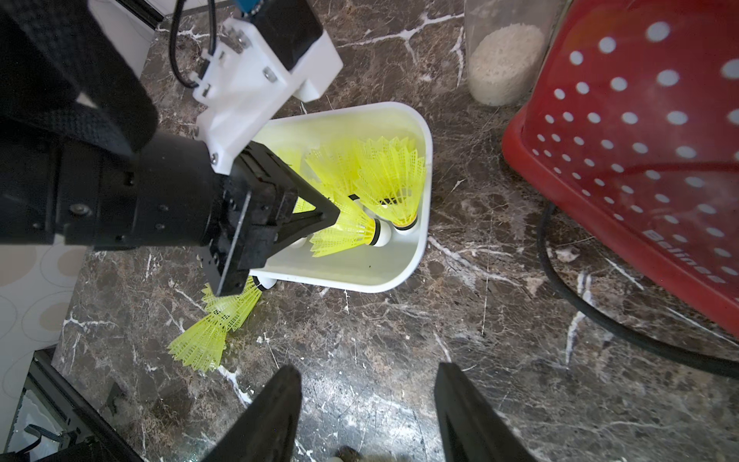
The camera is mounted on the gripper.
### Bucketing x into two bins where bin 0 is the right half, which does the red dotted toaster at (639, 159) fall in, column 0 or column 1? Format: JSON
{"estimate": "column 0"}

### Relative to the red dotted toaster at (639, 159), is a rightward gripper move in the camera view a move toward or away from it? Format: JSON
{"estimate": "toward"}

